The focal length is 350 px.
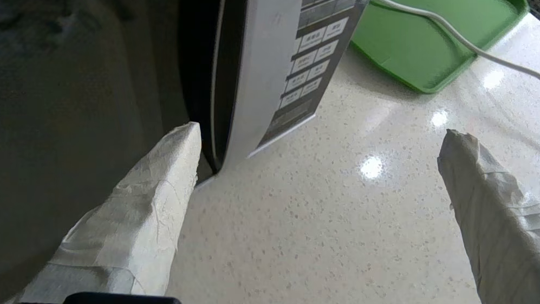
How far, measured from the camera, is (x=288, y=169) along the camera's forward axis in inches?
12.88

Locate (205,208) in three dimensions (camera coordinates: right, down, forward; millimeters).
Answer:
(-55, 47, 294)

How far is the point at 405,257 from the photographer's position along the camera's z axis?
1.011 feet

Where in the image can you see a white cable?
[538, 75]

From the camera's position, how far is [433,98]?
1.370 feet

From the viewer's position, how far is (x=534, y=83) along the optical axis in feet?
1.55

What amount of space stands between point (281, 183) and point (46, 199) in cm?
18.2

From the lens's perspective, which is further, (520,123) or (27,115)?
(520,123)

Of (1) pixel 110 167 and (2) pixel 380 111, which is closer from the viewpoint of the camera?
(1) pixel 110 167

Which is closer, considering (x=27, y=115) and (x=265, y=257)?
(x=27, y=115)

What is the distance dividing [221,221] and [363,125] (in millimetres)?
183

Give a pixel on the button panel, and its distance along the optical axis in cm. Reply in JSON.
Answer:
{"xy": [319, 52], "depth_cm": 23.1}

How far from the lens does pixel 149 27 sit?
154 millimetres

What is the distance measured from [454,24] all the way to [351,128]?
0.29 m

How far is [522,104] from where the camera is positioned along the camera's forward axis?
44.6 centimetres

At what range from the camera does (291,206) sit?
0.31 meters

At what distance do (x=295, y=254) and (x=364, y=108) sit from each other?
0.609ft

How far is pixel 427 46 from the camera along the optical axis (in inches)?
18.14

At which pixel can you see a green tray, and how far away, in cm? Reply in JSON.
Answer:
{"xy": [428, 25], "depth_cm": 48.6}

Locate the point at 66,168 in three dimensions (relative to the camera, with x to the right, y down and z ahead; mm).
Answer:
(-108, 9, 187)
